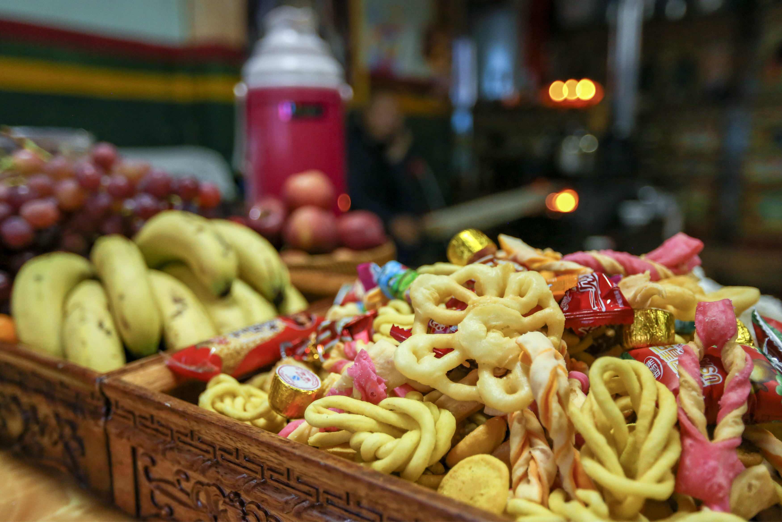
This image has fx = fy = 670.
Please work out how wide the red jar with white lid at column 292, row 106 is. 5.8in.
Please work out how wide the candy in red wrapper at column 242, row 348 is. 1.3in.
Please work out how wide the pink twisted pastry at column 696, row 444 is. 1.5in.
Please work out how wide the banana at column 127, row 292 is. 1.4in.
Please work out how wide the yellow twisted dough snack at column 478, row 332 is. 3.5in.
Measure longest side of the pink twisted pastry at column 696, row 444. 4.5in.
